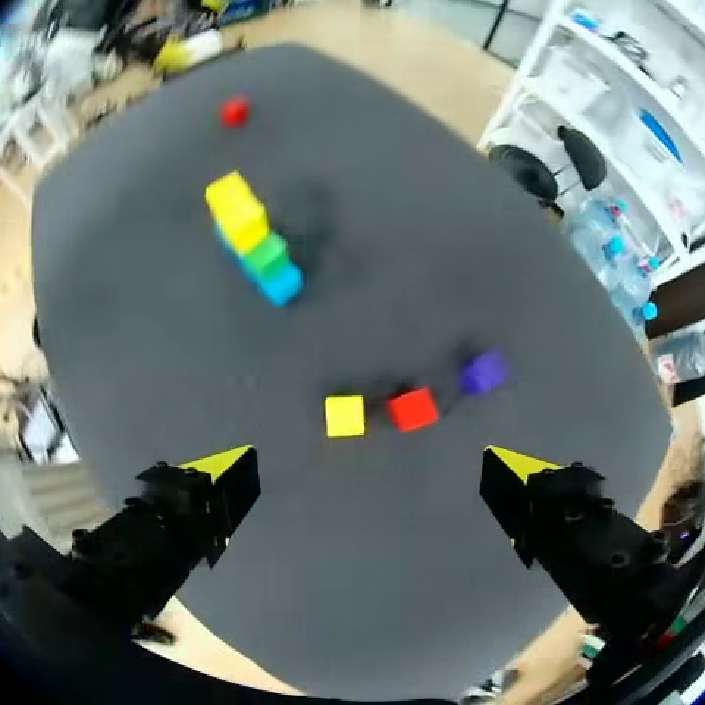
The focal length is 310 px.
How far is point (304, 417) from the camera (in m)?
0.268
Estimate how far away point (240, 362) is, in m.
0.270
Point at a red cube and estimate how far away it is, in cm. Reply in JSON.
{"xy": [411, 410], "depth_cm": 25.6}
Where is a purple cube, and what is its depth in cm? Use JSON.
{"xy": [486, 373], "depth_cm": 27.5}
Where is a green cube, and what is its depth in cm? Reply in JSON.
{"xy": [269, 257], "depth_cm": 23.7}
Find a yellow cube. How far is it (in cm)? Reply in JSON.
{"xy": [344, 410], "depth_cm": 24.6}
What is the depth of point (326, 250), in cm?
31.3
